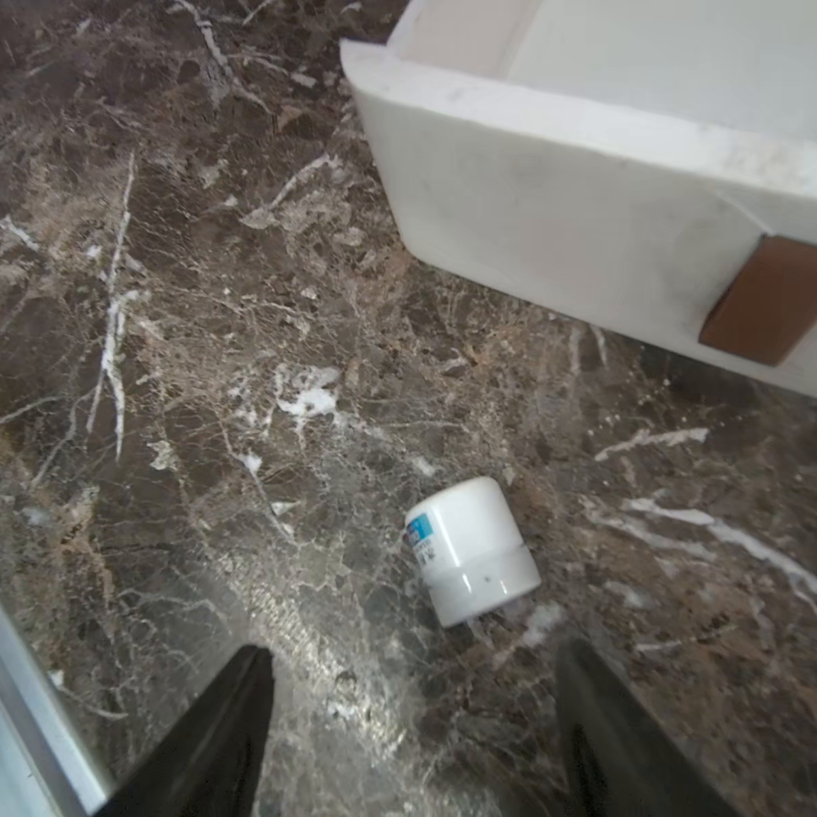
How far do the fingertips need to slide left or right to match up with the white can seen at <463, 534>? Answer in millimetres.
Just about 16mm right.

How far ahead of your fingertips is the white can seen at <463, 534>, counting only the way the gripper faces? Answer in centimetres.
4.4cm along the approach axis.

